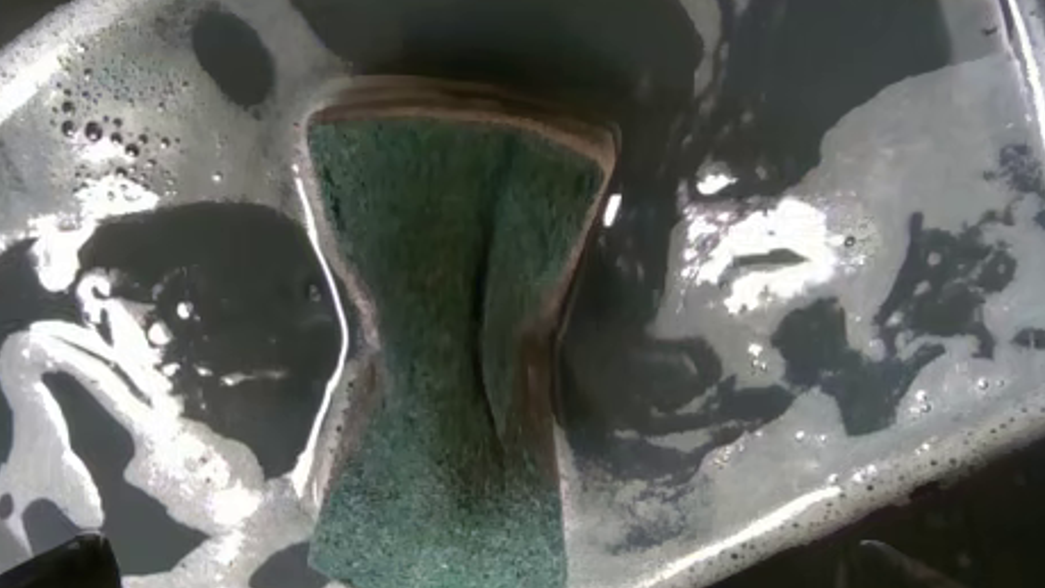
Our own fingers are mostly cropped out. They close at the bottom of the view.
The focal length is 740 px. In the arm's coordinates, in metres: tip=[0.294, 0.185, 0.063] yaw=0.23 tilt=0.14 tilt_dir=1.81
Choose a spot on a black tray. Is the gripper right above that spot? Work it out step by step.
Black tray: at (932, 245)
Going straight down, the gripper lands at: (473, 443)
Offset right in the image ≈ 0.090 m
Offset up in the image ≈ 0.031 m
Image right, in the arm's axes = (cos(yaw), sin(yaw)) = (cos(0.23), sin(0.23)) = (0.974, 0.228)
Image up, in the arm's axes = (-sin(yaw), cos(yaw)) = (-0.228, 0.974)
Move = offset right × image right + offset up × image up = 0.090 × (0.974, 0.228) + 0.031 × (-0.228, 0.974) = (0.081, 0.051) m
New position = tip + move = (0.294, 0.185) + (0.081, 0.051) = (0.375, 0.236) m
Length of the move = √(0.081² + 0.051²) = 0.096 m
Lined up (within 0.02 m)? 0.096 ≥ 0.02, so no
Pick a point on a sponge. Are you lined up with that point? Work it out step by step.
Sponge: at (440, 336)
Going straight down, the gripper lands at: (473, 443)
Offset right in the image ≈ -0.006 m
Offset up in the image ≈ 0.020 m
Image right, in the arm's axes = (cos(yaw), sin(yaw)) = (cos(0.23), sin(0.23)) = (0.974, 0.228)
Image up, in the arm's axes = (-sin(yaw), cos(yaw)) = (-0.228, 0.974)
Move = offset right × image right + offset up × image up = -0.006 × (0.974, 0.228) + 0.020 × (-0.228, 0.974) = (-0.010, 0.018) m
New position = tip + move = (0.294, 0.185) + (-0.010, 0.018) = (0.284, 0.203) m
Length of the move = √((-0.010)² + 0.018²) = 0.021 m
Lined up (within 0.02 m)? 0.021 ≥ 0.02, so no
